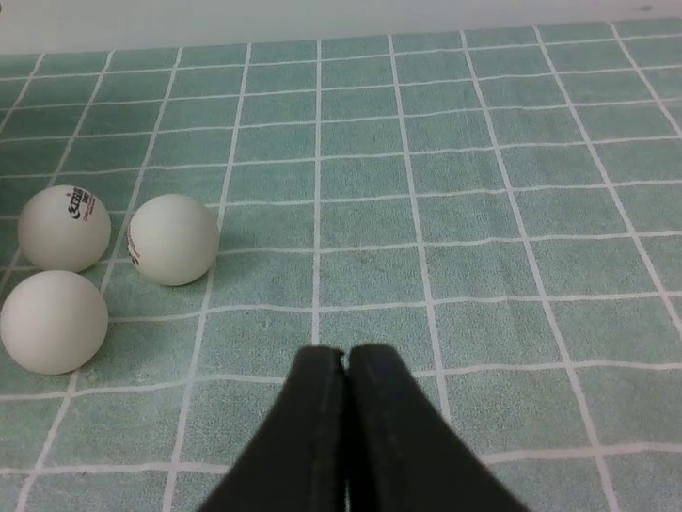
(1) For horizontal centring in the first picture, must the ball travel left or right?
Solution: right
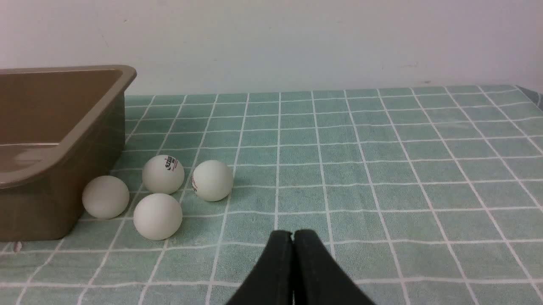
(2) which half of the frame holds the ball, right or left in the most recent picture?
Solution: left
